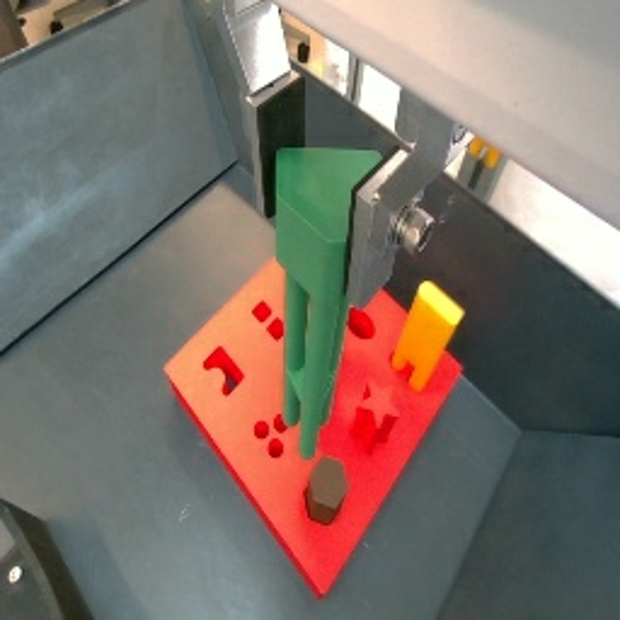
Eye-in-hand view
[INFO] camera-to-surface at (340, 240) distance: 0.12 m
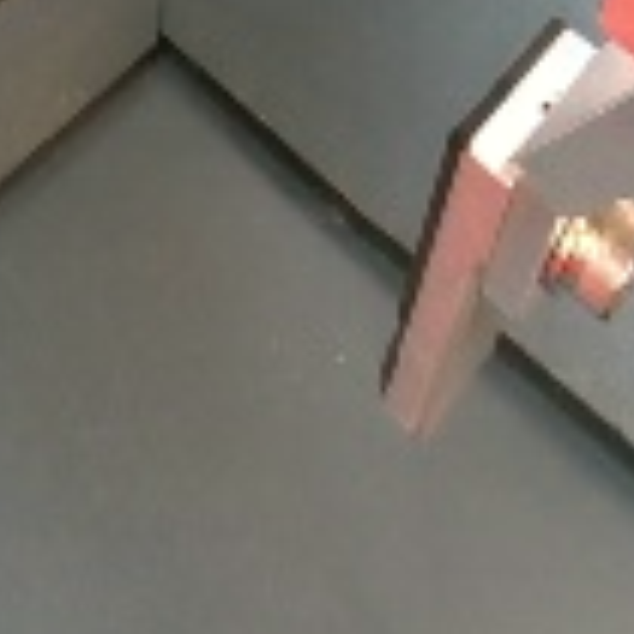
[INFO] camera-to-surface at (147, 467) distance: 0.32 m
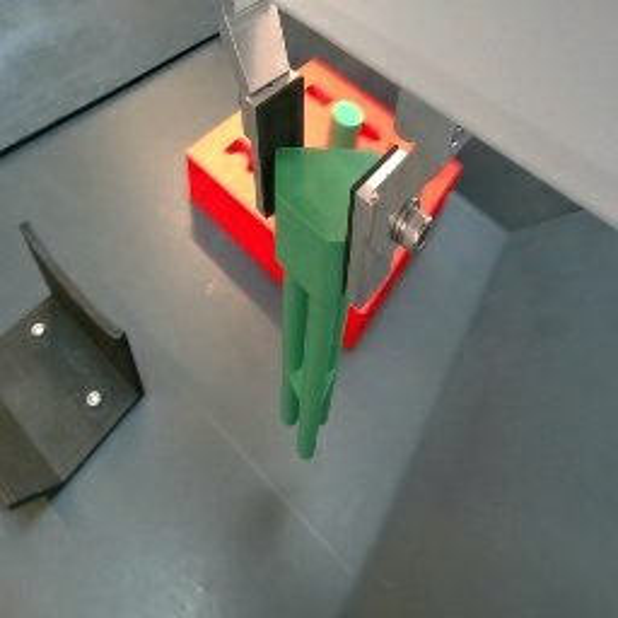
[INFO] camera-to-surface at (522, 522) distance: 0.24 m
